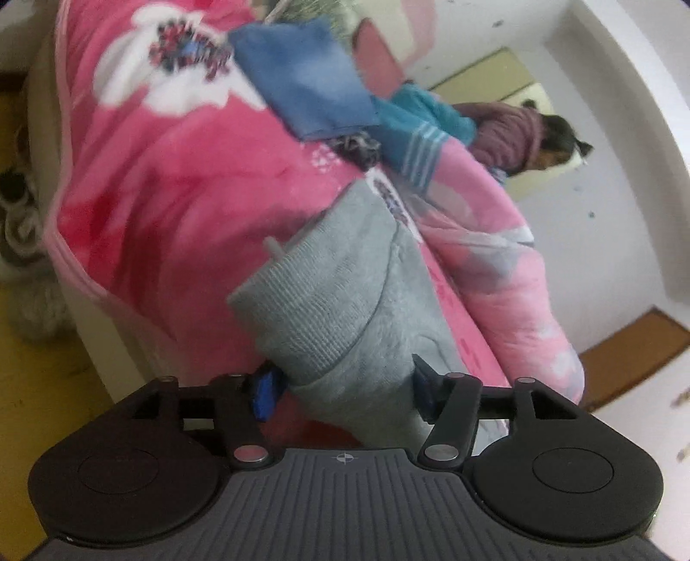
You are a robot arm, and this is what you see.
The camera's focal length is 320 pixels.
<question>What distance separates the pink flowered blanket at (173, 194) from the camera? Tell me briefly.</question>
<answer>About 17.6 cm.</answer>
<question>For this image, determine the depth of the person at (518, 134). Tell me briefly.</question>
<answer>Roughly 82.5 cm from the viewpoint.</answer>
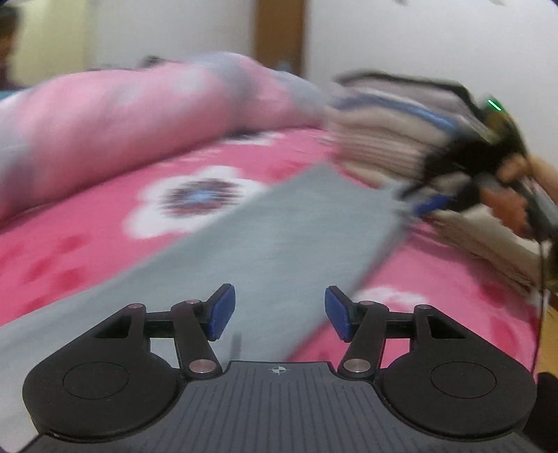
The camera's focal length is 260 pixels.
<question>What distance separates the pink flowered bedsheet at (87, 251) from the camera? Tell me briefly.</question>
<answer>About 29.7 cm.</answer>
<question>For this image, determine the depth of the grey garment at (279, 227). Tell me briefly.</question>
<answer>Roughly 34.3 cm from the viewpoint.</answer>
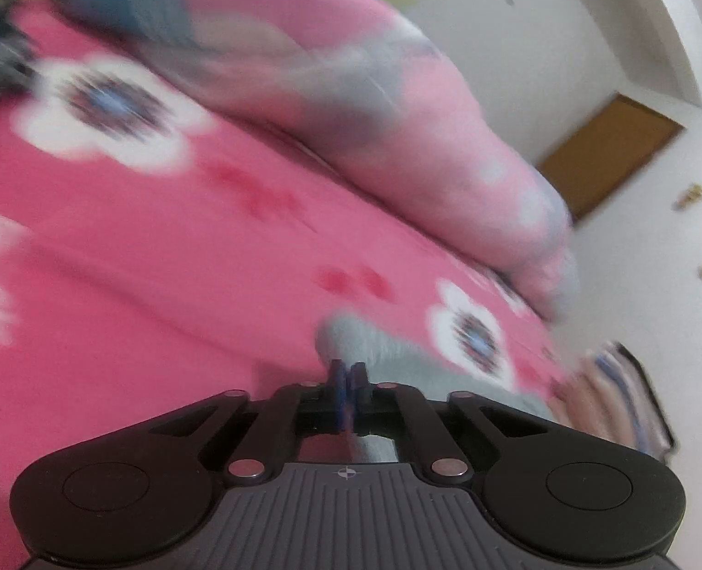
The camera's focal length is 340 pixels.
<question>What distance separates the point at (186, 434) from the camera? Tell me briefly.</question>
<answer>About 7.7 cm.</answer>
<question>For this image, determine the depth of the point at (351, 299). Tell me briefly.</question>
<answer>Roughly 37.0 cm from the viewpoint.</answer>
